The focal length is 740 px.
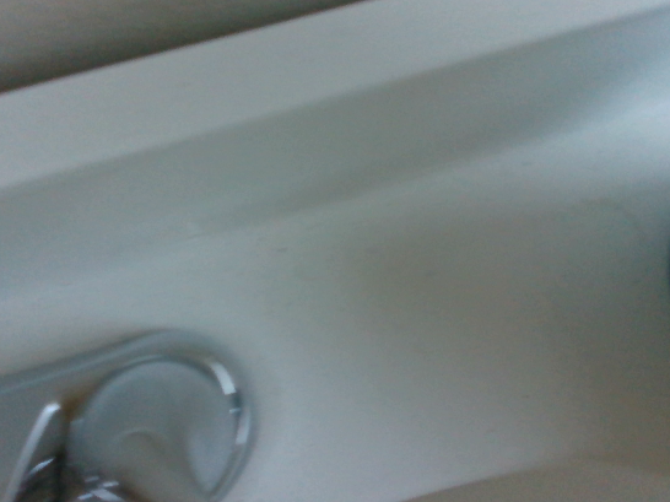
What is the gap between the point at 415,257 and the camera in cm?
22.2

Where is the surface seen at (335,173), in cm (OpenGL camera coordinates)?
(0.0, 2.3, -21.8)

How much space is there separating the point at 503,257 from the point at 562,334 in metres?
0.029

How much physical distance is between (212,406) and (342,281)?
0.051 metres

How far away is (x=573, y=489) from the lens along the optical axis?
21.5 centimetres

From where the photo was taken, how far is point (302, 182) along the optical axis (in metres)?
0.216

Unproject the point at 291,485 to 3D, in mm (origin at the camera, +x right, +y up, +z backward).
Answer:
(-12, -65, -206)

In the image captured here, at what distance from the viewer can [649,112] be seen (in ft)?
0.786

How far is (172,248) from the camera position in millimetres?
214

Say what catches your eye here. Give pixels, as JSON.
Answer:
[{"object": "lever", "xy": [162, 463]}]

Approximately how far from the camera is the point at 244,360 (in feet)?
0.691

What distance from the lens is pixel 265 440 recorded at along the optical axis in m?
0.207

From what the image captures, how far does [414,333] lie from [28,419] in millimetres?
109

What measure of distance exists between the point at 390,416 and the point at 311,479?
2.8 centimetres

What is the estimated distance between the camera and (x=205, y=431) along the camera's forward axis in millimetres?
203
